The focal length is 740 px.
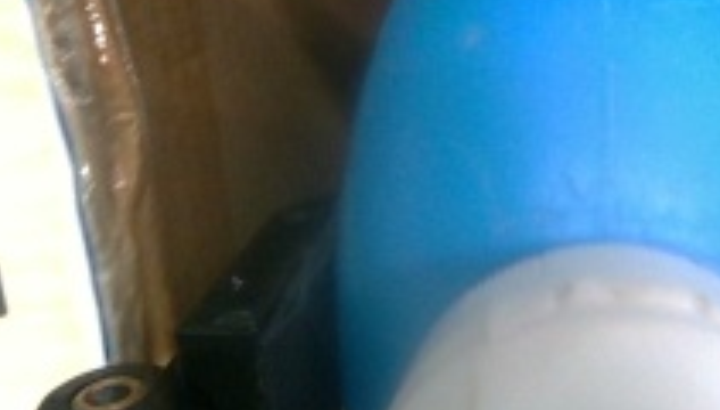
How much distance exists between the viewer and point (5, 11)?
27.9cm

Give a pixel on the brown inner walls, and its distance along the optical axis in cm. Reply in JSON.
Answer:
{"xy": [196, 93], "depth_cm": 9.6}

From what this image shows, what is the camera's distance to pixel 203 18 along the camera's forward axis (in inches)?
3.86

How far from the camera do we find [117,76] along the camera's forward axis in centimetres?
8.0

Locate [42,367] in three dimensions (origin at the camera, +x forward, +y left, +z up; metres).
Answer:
(0.323, 0.124, -0.065)

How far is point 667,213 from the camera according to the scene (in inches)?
2.45

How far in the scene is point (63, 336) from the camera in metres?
0.316

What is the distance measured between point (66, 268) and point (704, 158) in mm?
282

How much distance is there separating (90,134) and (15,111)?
234mm

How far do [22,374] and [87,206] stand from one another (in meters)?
0.275

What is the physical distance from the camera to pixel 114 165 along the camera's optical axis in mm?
81

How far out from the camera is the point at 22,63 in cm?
28.3

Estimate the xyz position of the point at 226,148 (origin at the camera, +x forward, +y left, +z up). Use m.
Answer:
(0.088, 0.014, 0.006)

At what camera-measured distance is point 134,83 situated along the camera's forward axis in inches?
3.24
